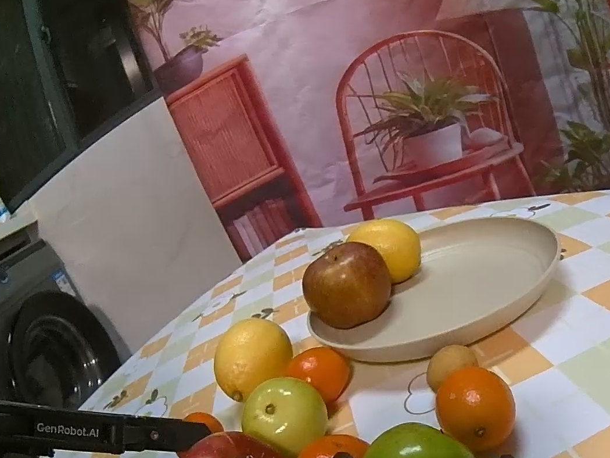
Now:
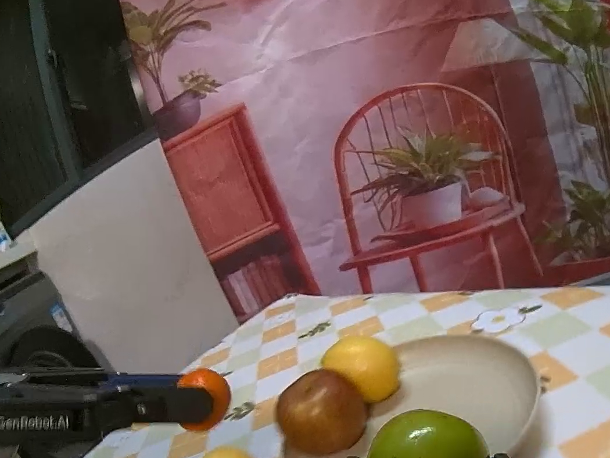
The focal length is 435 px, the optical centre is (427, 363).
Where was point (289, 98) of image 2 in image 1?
[290, 49]
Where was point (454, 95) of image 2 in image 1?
[450, 41]
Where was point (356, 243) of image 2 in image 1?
[360, 183]
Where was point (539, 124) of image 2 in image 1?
[534, 68]
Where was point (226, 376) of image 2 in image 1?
[240, 295]
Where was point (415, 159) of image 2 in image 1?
[415, 102]
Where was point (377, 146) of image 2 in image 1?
[377, 90]
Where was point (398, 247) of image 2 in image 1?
[401, 187]
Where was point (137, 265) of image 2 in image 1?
[140, 226]
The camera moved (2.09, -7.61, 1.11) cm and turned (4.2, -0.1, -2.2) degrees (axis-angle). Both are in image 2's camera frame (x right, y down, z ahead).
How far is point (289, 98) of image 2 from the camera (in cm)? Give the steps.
Same point in image 1: (290, 49)
Lens distortion: too large to triangulate
Depth by eye: about 76.4 cm
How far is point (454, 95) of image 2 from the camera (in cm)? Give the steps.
Same point in image 1: (450, 41)
Lens distortion: too large to triangulate
Depth by eye: about 84.0 cm
